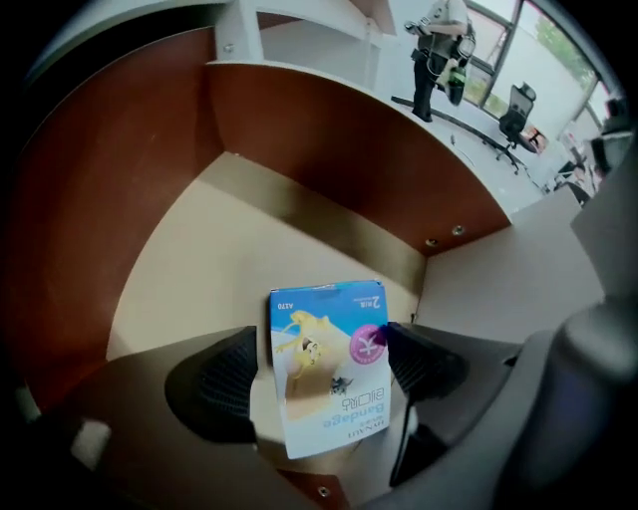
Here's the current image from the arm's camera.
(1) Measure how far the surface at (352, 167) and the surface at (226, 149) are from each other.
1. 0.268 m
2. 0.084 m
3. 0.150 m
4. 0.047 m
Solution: 3. 0.150 m
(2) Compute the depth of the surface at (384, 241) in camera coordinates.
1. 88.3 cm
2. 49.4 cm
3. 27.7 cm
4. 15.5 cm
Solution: 4. 15.5 cm
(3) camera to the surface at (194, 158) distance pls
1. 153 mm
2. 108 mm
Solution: 2. 108 mm
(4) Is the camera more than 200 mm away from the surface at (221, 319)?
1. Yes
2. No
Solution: 2. No
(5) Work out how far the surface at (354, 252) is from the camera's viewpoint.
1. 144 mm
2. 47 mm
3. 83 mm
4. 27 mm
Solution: 1. 144 mm
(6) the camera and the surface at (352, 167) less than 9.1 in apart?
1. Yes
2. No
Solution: 1. Yes
